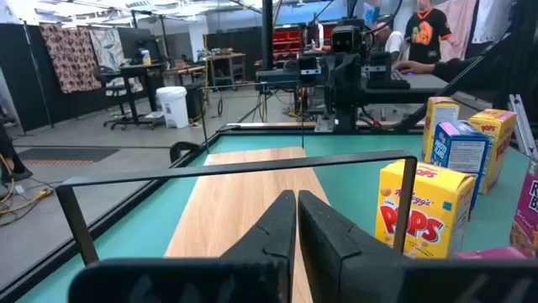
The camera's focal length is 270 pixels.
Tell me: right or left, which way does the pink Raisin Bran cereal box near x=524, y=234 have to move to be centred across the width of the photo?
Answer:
Left.
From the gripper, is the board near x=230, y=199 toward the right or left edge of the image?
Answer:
Left.
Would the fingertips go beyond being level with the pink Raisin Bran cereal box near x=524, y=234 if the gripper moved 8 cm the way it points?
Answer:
No.
